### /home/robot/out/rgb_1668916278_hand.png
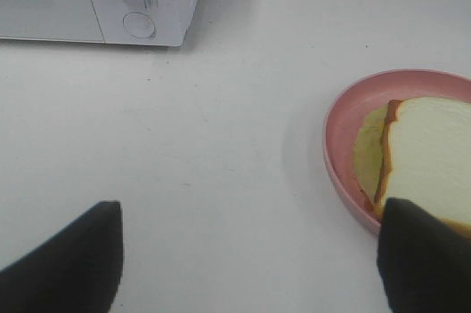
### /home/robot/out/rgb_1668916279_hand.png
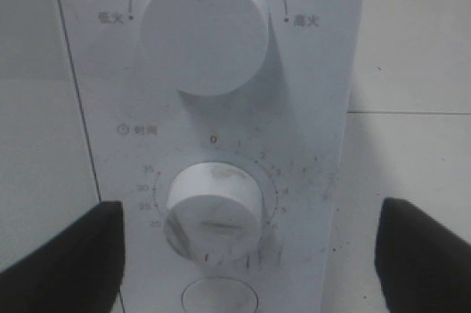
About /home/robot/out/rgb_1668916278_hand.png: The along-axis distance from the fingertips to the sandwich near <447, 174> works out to 21.7 centimeters.
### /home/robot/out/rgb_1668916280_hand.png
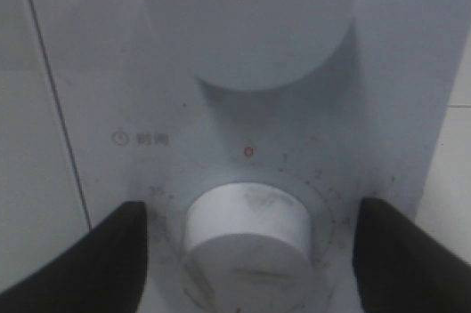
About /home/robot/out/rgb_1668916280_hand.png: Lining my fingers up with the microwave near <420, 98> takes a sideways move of 4.0 centimeters right.
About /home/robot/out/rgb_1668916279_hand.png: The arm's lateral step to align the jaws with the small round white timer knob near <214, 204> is 1.2 centimeters left.
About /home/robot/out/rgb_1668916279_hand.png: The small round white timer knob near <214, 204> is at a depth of 15.6 centimeters.
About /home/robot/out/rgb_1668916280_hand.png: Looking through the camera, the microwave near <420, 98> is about 10.5 centimeters away.
